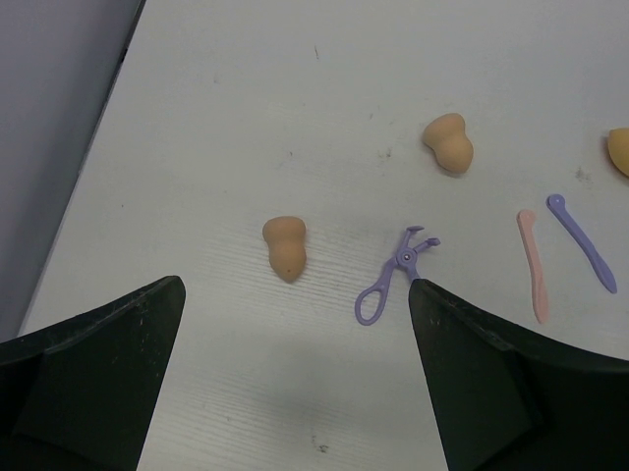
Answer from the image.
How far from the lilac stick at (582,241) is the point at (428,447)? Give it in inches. 9.4 inches
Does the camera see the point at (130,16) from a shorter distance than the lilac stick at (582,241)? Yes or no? No
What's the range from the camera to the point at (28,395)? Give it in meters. 0.068 meters
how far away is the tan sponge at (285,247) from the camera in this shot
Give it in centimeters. 32.7 centimeters
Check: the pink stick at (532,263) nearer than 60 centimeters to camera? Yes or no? Yes
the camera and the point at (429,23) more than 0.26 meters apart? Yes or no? Yes
